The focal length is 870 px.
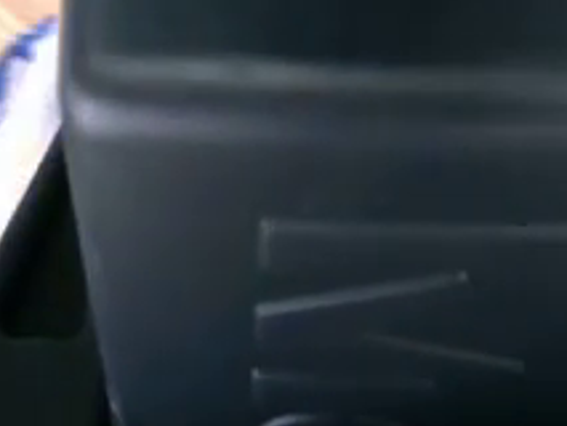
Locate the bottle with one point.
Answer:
[416,137]

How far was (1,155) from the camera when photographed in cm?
23.3

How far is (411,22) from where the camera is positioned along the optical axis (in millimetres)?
45

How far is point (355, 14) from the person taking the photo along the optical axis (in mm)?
46

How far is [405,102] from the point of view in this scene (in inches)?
1.75
